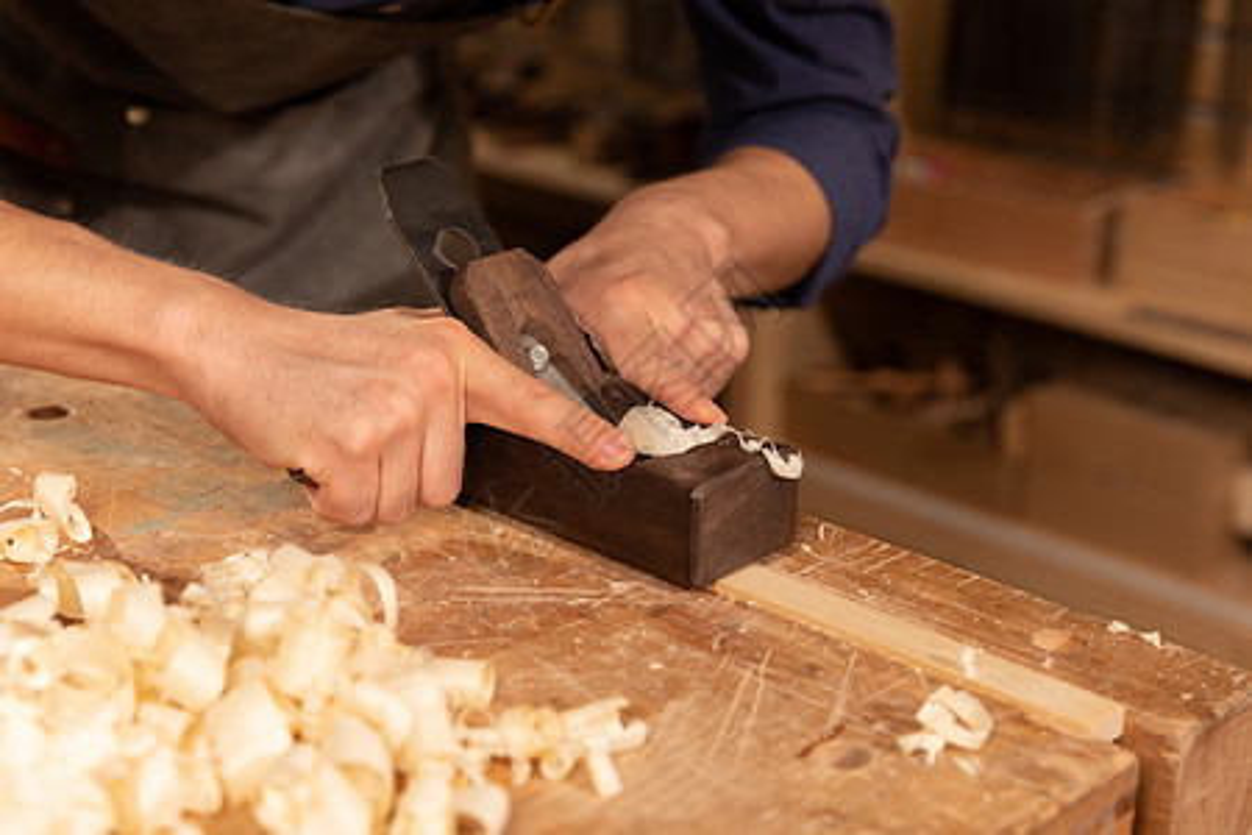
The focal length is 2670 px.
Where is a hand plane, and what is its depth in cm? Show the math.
Location: (552, 349)
Opposite edges: (379, 176), (719, 577)
Span in the image = sqrt((719 - 379)^2 + (577 - 176)^2) = 526 px
True span: about 23.7 cm
Depth = focal length * true span / span in the image = 2670 * 23.7 / 526 = 120.3 cm
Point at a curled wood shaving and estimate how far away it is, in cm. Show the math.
Location: (685, 438)
Opposite edges: (619, 424), (802, 460)
Span in the image = sqrt((802 - 619)^2 + (460 - 424)^2) = 187 px
True span: about 8.3 cm
Depth = focal length * true span / span in the image = 2670 * 8.3 / 187 = 118.5 cm
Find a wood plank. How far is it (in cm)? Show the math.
Location: (930, 652)
Opposite edges: (724, 577), (1122, 727)
Span in the image = sqrt((1122 - 724)^2 + (727 - 577)^2) = 425 px
True span: about 17.9 cm
Depth = focal length * true span / span in the image = 2670 * 17.9 / 425 = 112.5 cm
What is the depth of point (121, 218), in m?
1.57
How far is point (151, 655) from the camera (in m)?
1.04
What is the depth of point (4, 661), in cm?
106.4
